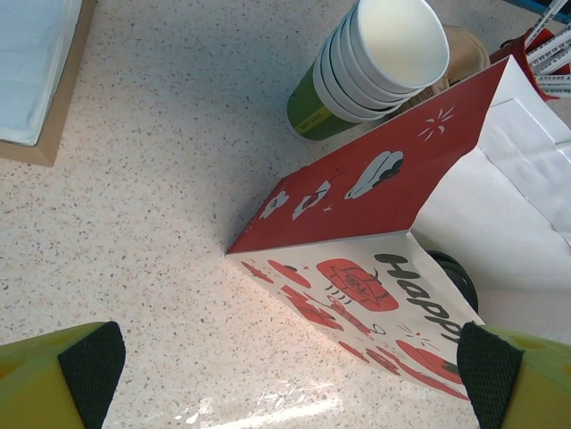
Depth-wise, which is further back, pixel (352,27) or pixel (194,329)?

pixel (194,329)

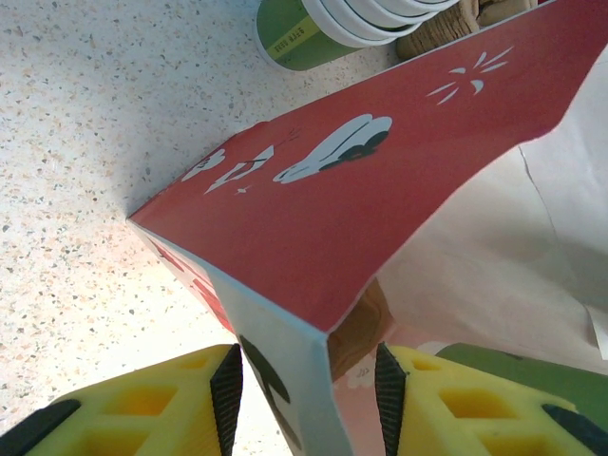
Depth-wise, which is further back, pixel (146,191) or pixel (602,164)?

pixel (146,191)

